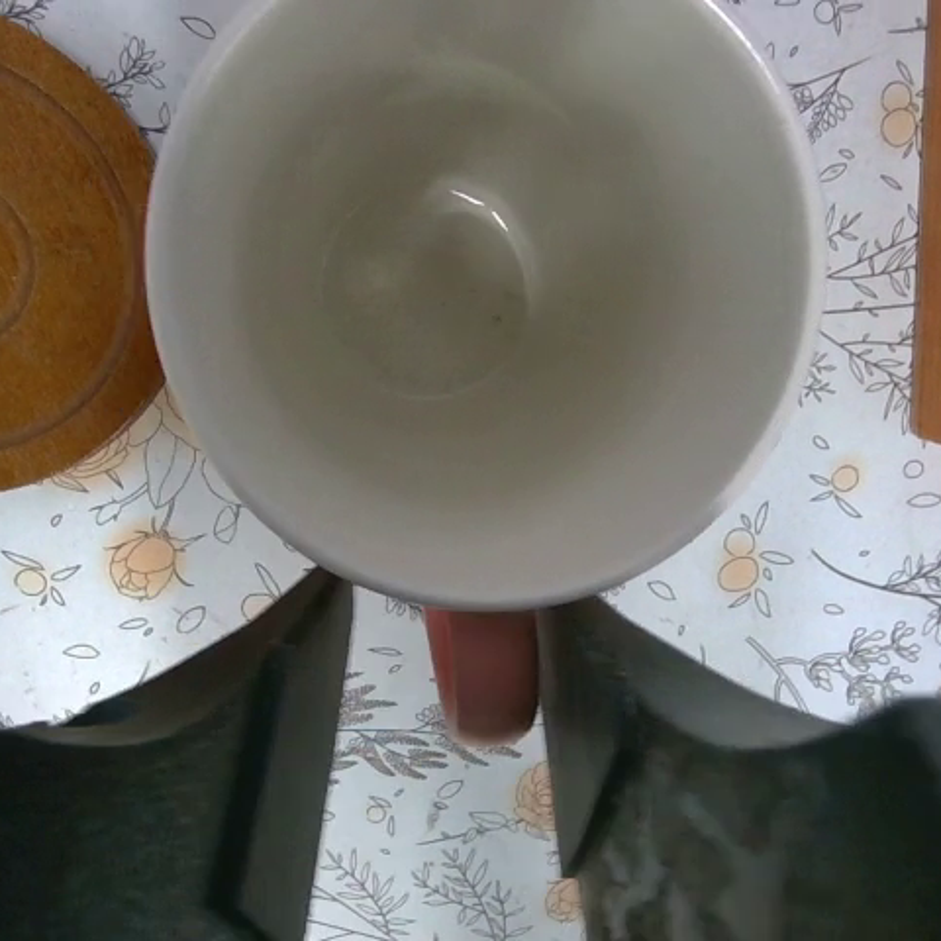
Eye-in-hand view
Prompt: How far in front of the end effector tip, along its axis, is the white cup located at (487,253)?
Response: about 2.2 inches

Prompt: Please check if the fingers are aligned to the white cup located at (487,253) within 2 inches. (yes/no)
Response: yes

